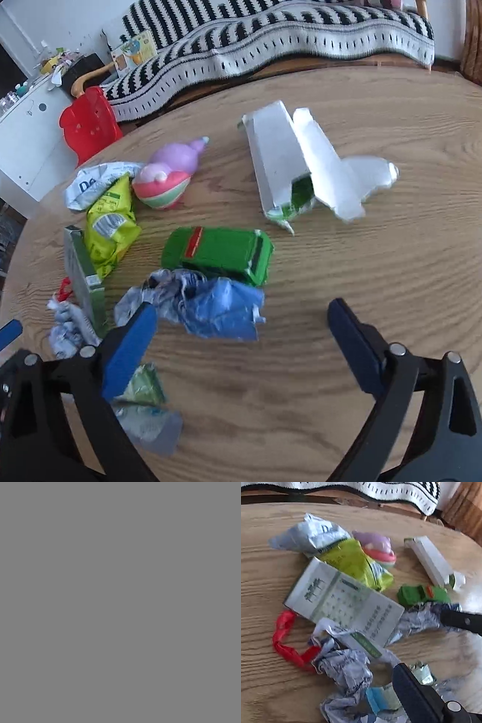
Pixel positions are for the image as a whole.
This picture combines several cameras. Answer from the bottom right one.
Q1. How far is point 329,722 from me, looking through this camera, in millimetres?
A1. About 130mm

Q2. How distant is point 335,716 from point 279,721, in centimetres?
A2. About 4.6cm

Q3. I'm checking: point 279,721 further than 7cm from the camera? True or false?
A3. True

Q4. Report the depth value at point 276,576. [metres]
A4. About 0.218m

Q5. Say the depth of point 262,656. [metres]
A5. About 0.155m

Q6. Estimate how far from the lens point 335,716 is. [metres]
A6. About 0.128m

